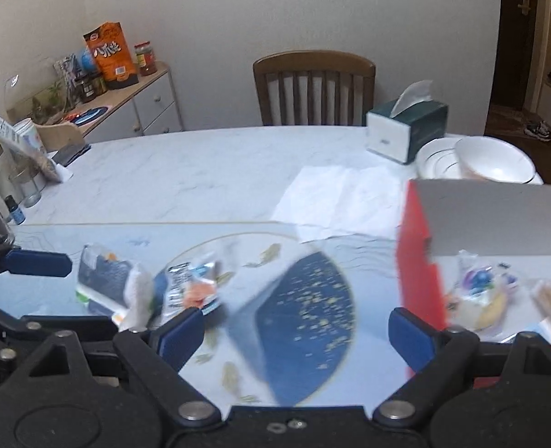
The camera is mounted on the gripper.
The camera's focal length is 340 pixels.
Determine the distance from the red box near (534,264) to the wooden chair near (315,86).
1.074 meters

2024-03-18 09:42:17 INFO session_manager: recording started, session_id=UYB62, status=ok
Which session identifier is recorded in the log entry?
The session identifier recorded in the log entry is UYB62.

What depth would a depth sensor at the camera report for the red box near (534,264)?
0.338 meters

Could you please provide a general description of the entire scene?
A black gripper is positioned over a table with a patterned covering, on which small plastic-wrapped packages lie to the left and an open box with a red side stands to the right. A tissue box, a white bowl and an unfolded white napkin are further back on the table. Behind it are a wooden chair and a cabinet holding jars and an orange bag.

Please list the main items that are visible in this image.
Chair, tissue box, white bowl, plates, paper napkin, packaged items, red-sided box, gripper, cabinet

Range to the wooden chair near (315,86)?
1.224 meters

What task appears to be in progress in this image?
The gripper appears to be moving small packaged items between the tabletop and the open box.

